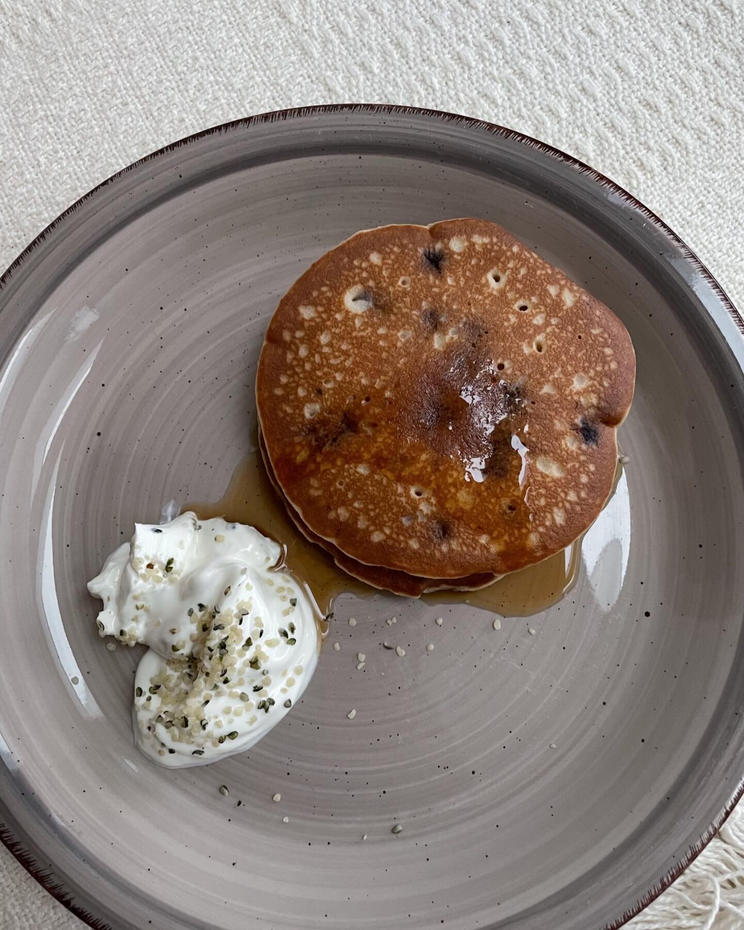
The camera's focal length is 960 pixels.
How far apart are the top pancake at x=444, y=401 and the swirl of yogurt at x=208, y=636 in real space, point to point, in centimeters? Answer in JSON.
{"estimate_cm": 10.0}
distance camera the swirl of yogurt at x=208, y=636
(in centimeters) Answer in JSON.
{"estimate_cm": 28.6}
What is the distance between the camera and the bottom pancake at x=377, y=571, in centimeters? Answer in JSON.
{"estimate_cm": 30.6}
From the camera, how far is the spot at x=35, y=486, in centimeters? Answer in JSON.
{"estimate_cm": 31.1}
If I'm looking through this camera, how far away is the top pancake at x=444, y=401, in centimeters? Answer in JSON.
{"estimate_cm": 29.1}
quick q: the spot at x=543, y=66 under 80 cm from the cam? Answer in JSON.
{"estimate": true}
